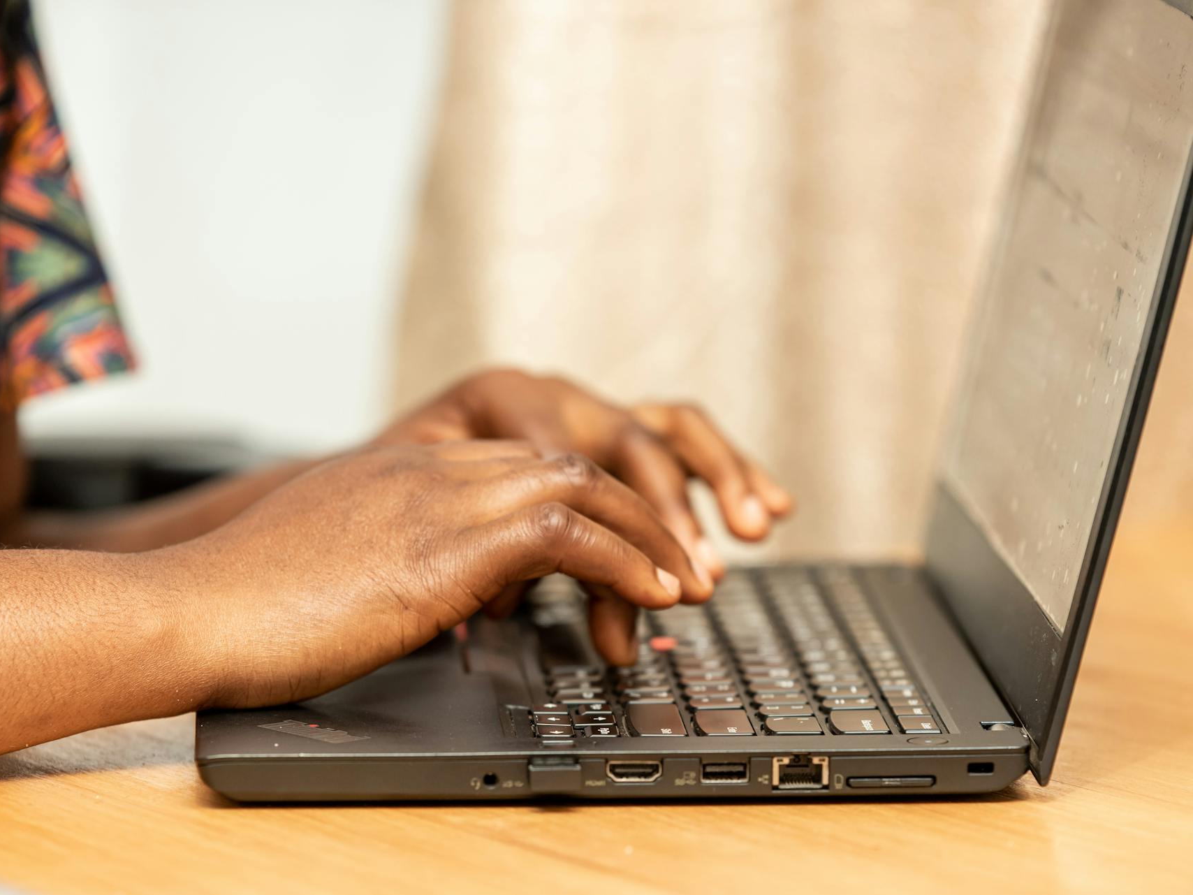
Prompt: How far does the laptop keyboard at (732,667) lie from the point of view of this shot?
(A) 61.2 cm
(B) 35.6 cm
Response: A

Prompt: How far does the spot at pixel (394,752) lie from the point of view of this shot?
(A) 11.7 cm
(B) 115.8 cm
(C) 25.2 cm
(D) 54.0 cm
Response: D

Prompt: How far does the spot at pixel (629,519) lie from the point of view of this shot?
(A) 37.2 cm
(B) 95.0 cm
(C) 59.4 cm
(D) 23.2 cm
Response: C

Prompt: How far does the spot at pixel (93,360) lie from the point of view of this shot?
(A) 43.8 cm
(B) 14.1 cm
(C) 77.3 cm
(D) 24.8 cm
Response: C

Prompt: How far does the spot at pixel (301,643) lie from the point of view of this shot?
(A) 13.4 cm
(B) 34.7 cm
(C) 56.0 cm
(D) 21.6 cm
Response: C

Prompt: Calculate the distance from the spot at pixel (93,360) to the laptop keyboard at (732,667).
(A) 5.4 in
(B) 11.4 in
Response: B

